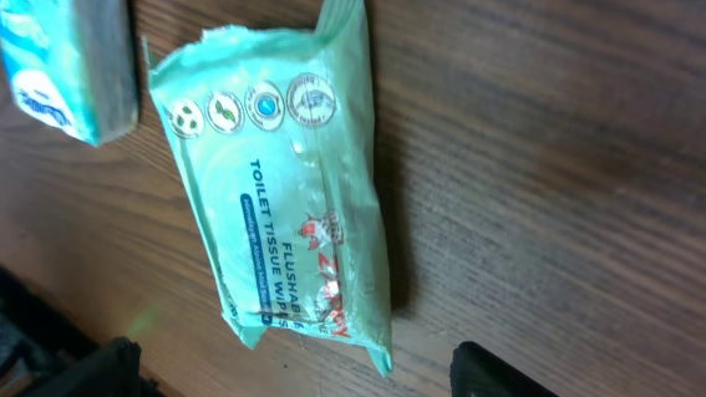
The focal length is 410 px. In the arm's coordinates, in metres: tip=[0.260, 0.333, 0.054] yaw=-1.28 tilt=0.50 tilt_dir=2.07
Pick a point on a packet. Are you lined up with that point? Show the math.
Packet: at (262, 91)
Where the gripper would land: (364, 269)
Gap right in the picture ≈ -0.033 m
Gap up in the picture ≈ 0.052 m
Picture right, in the arm's axes = (cos(yaw), sin(yaw)) = (cos(-1.28), sin(-1.28)) = (0.287, -0.958)
Picture up, in the arm's axes = (-sin(yaw), cos(yaw)) = (0.958, 0.287)
Move = gap right × picture right + gap up × picture up = -0.033 × (0.287, -0.958) + 0.052 × (0.958, 0.287) = (0.040, 0.047) m
Goal = tip + move = (0.260, 0.333) + (0.040, 0.047) = (0.300, 0.380) m
Length of the move = √(0.040² + 0.047²) = 0.062 m
Lined up (within 0.02 m)? 0.062 ≥ 0.02, so no
